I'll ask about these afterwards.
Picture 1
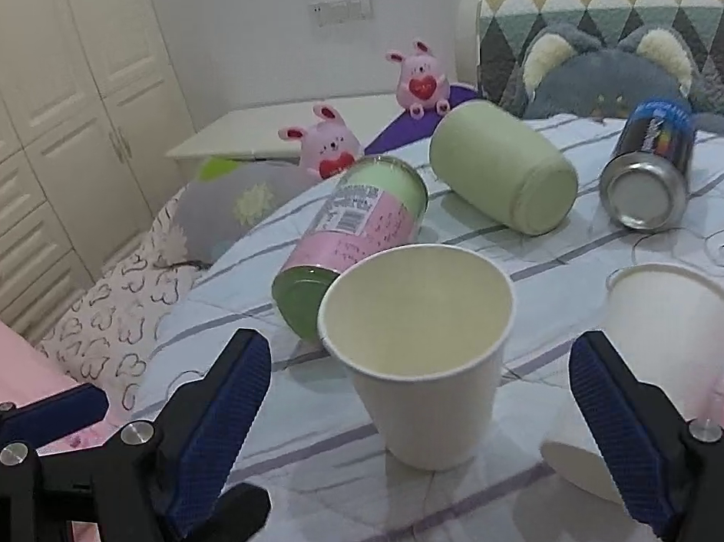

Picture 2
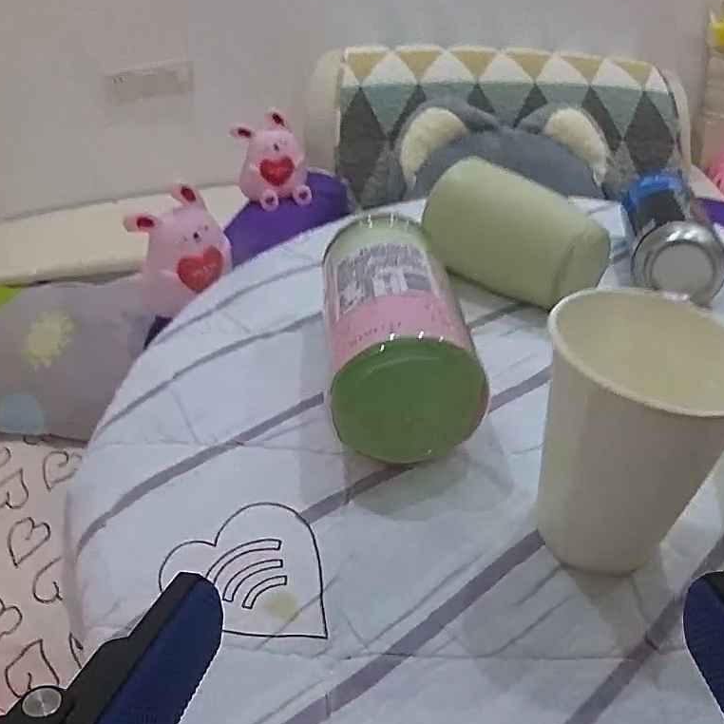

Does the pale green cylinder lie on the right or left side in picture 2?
right

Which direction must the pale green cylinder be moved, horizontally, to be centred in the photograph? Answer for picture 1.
left

